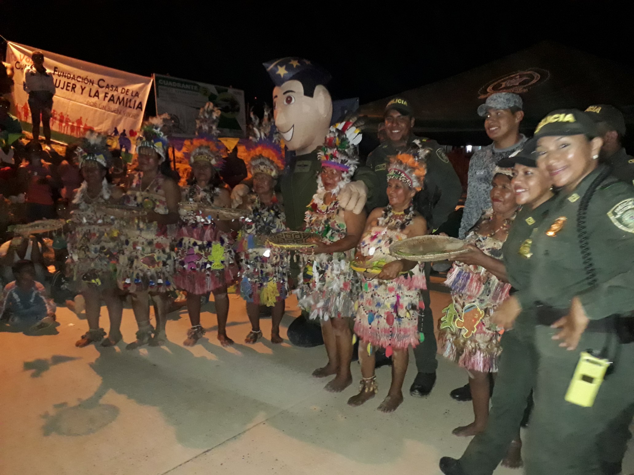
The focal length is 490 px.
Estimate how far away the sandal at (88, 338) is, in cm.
381.1
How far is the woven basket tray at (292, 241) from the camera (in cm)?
316.0
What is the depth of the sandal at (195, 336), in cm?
405.2
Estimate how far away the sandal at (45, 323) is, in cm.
406.3
